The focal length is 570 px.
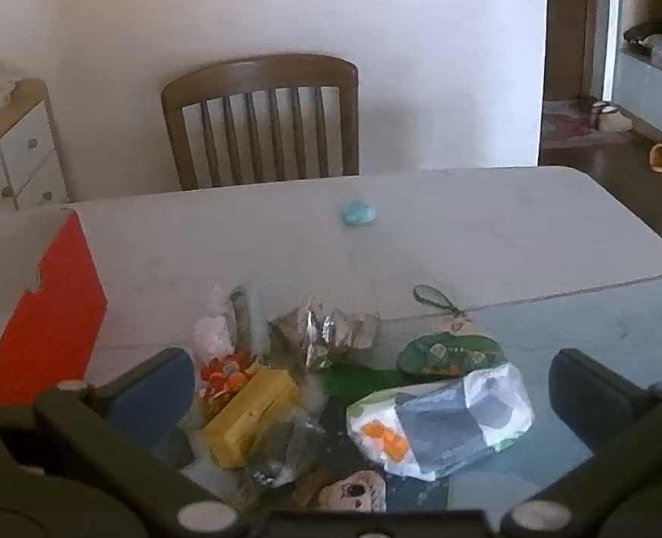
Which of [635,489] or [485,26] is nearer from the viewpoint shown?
[635,489]

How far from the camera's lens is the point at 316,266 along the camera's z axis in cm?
56.0

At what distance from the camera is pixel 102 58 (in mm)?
1208

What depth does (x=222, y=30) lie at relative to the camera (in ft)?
3.97

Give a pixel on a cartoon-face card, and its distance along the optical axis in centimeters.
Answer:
[355,495], 30.6 centimeters

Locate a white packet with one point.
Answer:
(442, 426)

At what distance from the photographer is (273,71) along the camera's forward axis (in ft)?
3.93

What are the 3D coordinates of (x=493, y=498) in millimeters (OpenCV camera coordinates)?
(99, 147, 327)

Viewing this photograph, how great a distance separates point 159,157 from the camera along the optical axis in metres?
1.36

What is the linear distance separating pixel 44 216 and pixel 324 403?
30.0 cm

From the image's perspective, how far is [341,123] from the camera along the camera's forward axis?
1256 mm

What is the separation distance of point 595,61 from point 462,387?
3112mm

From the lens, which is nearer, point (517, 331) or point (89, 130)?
point (517, 331)

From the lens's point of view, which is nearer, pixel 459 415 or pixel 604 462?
pixel 604 462

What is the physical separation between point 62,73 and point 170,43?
0.29 meters

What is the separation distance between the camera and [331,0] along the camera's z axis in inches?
47.23

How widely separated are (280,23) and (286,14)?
0.03m

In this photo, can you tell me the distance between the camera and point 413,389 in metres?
0.34

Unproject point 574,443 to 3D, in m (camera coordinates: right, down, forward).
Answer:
(0.165, 0.123, 0.351)
